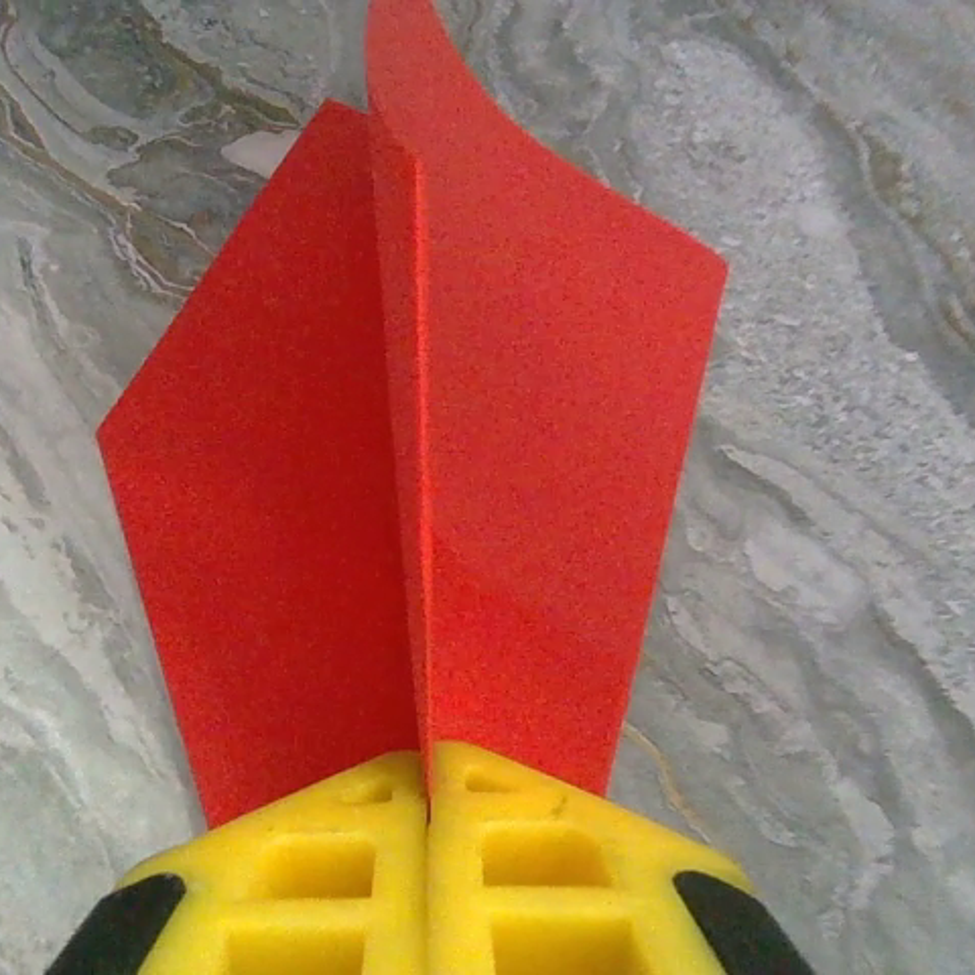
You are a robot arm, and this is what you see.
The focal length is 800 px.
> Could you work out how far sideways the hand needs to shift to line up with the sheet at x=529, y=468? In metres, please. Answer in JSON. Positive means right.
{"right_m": 0.019}
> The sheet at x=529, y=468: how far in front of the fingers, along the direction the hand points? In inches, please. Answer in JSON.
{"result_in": 2.4}
